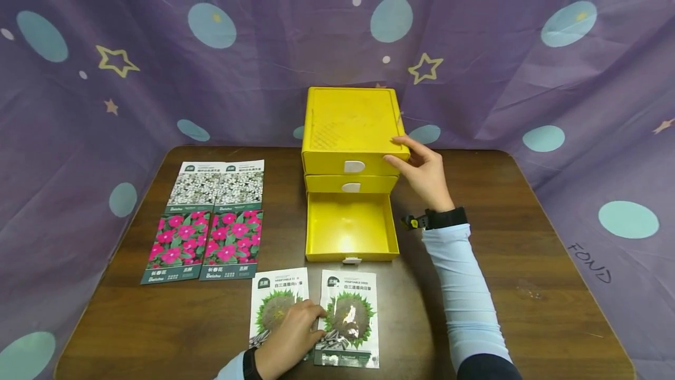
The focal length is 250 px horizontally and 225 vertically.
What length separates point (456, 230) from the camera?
0.383 m

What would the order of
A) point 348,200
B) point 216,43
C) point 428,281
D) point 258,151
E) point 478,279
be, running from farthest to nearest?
point 258,151
point 348,200
point 428,281
point 216,43
point 478,279

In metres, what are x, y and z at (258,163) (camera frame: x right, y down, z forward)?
(-0.204, -0.080, 0.682)

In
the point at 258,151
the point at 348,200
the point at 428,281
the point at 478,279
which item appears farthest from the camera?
the point at 258,151

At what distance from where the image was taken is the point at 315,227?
1.893ft

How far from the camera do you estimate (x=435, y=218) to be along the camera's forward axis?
0.391 meters

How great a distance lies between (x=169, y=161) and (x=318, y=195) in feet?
1.419

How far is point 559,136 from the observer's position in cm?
61.3

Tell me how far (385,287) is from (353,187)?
0.234m

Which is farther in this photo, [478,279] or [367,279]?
[367,279]

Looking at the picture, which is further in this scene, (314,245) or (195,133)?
(195,133)

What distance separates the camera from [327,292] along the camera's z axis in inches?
19.15

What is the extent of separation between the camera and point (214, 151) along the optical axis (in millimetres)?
715

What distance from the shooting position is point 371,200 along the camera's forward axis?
60.4 centimetres

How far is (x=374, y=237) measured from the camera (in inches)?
22.08

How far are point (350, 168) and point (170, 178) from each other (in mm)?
500

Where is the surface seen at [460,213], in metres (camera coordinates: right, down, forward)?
(0.202, 0.041, 0.392)

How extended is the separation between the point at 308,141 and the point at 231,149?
0.380 m

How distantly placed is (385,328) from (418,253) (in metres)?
0.185

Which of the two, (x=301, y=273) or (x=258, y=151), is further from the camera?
(x=258, y=151)

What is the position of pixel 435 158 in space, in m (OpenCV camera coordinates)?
(0.171, -0.058, 0.412)

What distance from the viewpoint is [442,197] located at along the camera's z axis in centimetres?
40.3

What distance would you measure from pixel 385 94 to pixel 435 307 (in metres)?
0.489
